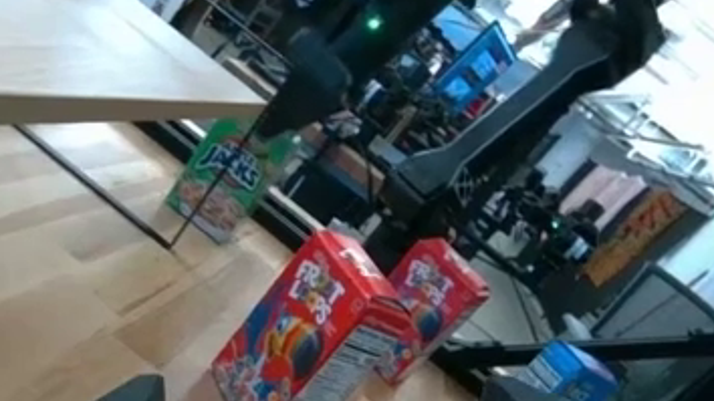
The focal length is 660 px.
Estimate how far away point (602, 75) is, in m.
0.67
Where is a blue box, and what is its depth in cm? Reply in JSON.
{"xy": [565, 371], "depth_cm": 60.1}
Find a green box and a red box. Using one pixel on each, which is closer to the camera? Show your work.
Green box: at (257, 164), depth ~ 59.3 cm
Red box: at (323, 327), depth ~ 37.4 cm
Compare the depths: 37.4 < 59.3
Closer: red box
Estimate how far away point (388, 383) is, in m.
0.62
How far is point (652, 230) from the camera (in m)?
3.93
